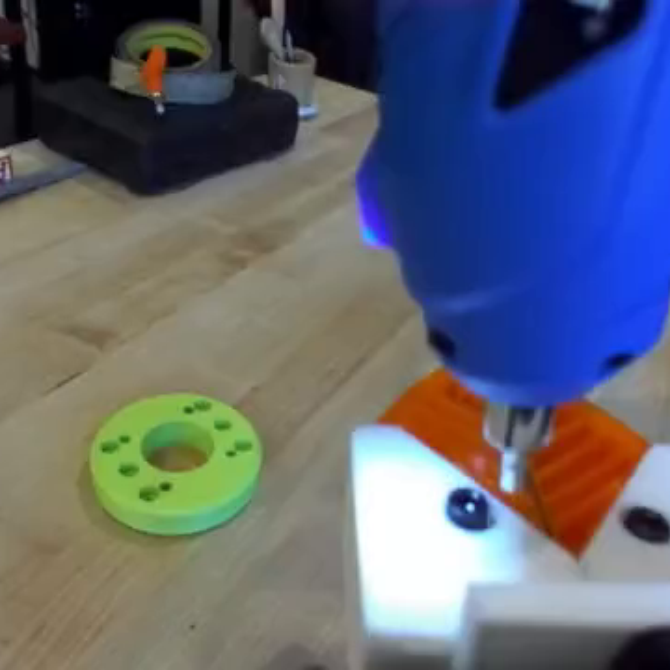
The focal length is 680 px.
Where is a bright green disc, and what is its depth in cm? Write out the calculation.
Location: (170, 494)
Opposite edges: (90, 465), (259, 465)
Size in pixels = 259 − 90 = 169 px
True size ≈ 8.5 cm
Distance from the camera = focal length × true size ÷ size in pixels = 680 × 8.5 ÷ 169 = 34.2 cm
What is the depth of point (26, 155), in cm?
67.3
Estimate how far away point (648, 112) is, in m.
0.073
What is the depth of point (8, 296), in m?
0.479
